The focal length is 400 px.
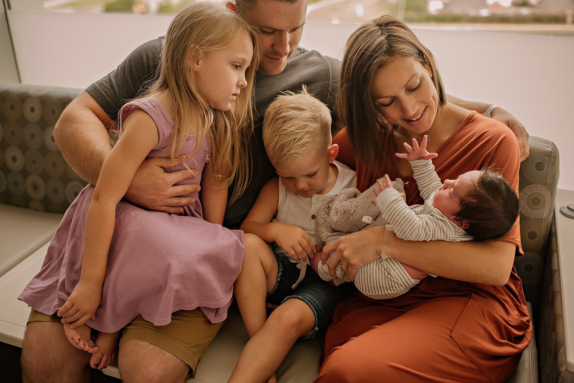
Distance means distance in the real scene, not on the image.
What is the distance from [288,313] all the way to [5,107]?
1854 millimetres

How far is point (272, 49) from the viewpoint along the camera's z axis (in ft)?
4.85

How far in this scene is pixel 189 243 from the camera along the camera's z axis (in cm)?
122

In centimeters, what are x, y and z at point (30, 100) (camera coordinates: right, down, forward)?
(-130, -46, 204)

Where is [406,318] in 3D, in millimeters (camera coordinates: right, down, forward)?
(351, 372, 1181)

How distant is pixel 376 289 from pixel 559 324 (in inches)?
19.7

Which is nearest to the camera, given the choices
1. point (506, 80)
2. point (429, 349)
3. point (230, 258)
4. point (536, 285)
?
point (429, 349)

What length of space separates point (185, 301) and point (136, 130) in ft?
1.72

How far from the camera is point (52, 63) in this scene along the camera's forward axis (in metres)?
2.89

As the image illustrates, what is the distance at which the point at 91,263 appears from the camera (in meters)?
1.16

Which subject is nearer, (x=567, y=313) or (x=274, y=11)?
(x=567, y=313)

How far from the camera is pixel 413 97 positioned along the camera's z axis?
1.21 metres

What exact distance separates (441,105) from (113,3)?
232 cm

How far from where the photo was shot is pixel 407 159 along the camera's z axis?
49.6 inches

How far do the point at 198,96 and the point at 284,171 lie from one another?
39 centimetres

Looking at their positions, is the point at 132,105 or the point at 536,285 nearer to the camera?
the point at 132,105

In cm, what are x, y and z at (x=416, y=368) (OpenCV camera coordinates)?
(34, 46, 105)

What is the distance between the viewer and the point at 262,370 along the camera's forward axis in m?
1.17

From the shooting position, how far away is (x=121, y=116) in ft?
4.04

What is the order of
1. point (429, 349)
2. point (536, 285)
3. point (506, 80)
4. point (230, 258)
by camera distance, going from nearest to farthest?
point (429, 349)
point (230, 258)
point (536, 285)
point (506, 80)

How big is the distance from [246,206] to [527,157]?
1.07 m

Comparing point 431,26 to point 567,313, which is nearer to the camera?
point 567,313

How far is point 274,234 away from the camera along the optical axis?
1435 mm
